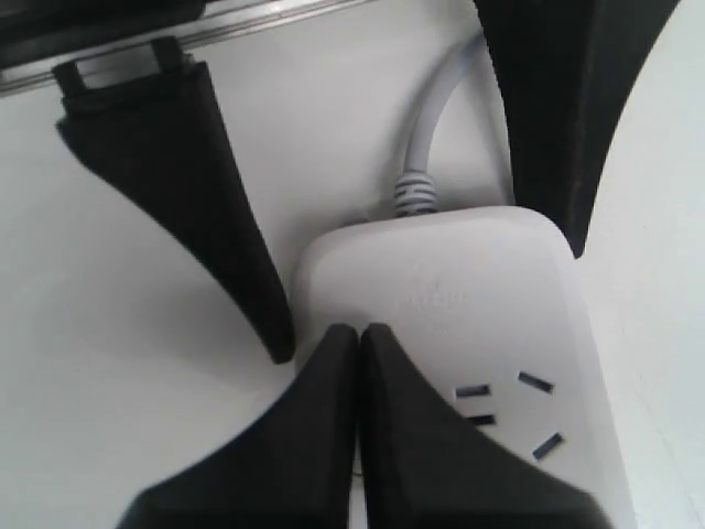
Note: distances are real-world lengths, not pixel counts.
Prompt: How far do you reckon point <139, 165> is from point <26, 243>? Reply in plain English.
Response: In the real scene, point <139, 165> and point <26, 243> are separated by 9.4 cm, point to point.

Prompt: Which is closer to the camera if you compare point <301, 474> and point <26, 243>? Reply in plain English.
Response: Between point <301, 474> and point <26, 243>, the one that comes first in depth is point <301, 474>.

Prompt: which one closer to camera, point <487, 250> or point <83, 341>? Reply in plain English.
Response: Checking point <487, 250> against point <83, 341>, the one with less depth is point <487, 250>.

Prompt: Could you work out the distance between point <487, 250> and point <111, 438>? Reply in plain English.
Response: As the crow flies, point <487, 250> to point <111, 438> is 11.6 cm.

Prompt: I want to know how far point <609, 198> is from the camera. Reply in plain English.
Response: The distance between the lens and point <609, 198> is 15.5 cm.

